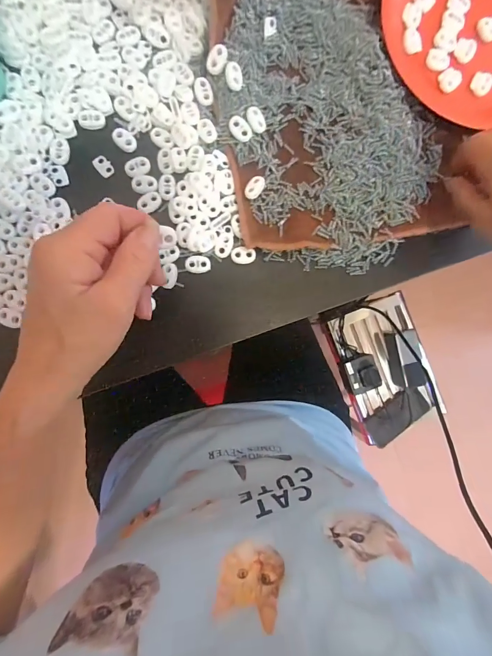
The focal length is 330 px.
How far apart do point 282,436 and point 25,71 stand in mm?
421

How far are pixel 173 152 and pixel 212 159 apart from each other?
0.035 metres

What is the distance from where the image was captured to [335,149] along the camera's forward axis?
306 mm

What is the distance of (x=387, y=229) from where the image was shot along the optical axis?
310 mm

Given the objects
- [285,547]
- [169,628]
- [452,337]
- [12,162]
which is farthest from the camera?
[452,337]

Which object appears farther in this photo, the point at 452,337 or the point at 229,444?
the point at 452,337

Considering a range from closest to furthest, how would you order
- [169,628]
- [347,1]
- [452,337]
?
[169,628] < [347,1] < [452,337]

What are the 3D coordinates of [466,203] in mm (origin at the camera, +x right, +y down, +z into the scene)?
(194, -110, 287)

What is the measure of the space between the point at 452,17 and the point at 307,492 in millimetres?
462

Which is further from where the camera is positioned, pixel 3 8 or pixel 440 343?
pixel 440 343

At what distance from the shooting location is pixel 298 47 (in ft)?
1.002

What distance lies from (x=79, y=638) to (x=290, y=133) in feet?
1.310

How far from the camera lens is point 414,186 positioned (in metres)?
0.312

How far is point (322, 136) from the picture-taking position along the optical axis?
307mm

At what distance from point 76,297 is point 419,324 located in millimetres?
1009

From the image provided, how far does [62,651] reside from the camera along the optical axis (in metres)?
0.179

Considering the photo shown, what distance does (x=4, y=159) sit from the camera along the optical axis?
272mm

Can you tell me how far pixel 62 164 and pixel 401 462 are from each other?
79.8 centimetres

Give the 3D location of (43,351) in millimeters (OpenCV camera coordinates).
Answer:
(-112, 13, 180)

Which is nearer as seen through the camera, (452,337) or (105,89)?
(105,89)

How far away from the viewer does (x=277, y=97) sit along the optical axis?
0.989 feet

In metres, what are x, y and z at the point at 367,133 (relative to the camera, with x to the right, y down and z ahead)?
(0.114, -0.182, 0.305)

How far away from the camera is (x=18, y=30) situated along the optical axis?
0.272 m
